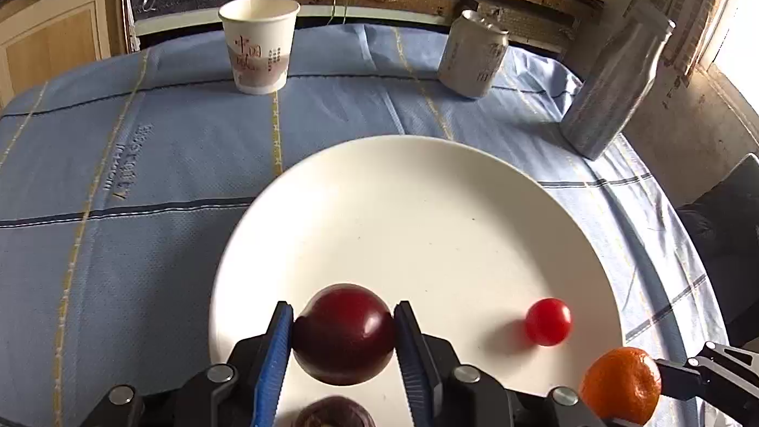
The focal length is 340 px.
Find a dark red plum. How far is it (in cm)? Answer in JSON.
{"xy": [343, 335], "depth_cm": 10.6}
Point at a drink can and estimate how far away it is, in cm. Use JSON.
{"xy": [472, 52], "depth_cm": 29.3}
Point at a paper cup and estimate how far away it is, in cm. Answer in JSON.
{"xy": [259, 44], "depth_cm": 24.9}
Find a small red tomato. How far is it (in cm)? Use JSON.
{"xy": [548, 320], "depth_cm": 16.5}
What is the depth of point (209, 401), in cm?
6.7
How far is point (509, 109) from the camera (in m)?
0.35
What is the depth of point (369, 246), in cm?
20.7
